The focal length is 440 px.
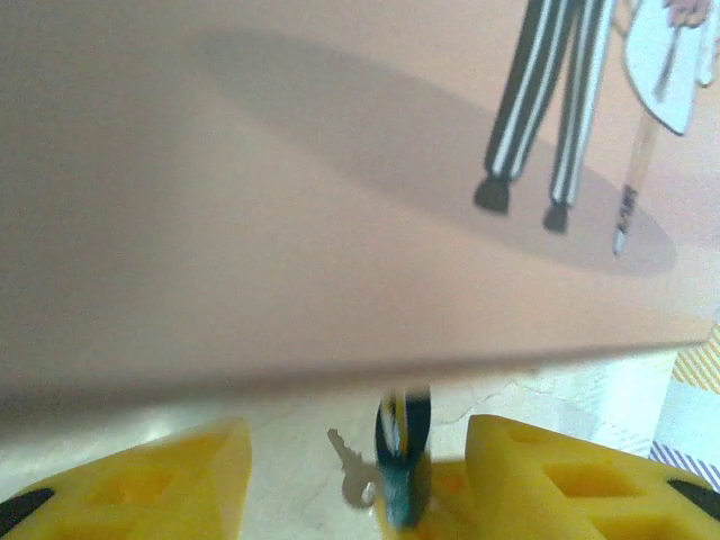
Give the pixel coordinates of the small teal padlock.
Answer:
(404, 471)

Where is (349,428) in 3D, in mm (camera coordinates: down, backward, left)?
(59, -165, 2)

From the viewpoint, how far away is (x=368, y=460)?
0.580 feet

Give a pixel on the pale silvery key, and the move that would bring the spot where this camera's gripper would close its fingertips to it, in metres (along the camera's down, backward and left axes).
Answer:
(352, 471), offset (0.043, -0.079, 0.001)

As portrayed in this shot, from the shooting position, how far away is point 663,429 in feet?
1.895

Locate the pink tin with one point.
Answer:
(338, 203)

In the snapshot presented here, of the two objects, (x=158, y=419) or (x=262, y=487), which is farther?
(x=262, y=487)

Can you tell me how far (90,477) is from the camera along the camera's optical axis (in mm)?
65

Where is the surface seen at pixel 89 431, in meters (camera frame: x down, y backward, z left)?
(0.038, -0.105, 0.063)

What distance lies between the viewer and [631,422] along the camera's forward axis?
446 mm

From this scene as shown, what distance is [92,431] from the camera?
10.5cm

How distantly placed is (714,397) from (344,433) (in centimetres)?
59.3

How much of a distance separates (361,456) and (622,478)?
122 millimetres

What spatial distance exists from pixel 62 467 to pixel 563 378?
0.286 m

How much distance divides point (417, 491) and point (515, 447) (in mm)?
35

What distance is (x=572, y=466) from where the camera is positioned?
0.229 ft

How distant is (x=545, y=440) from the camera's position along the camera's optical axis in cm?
7.6

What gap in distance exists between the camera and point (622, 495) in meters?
0.064

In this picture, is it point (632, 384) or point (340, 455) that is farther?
point (632, 384)

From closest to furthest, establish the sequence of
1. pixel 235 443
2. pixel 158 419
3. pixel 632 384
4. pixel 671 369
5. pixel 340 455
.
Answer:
pixel 235 443 < pixel 158 419 < pixel 340 455 < pixel 632 384 < pixel 671 369
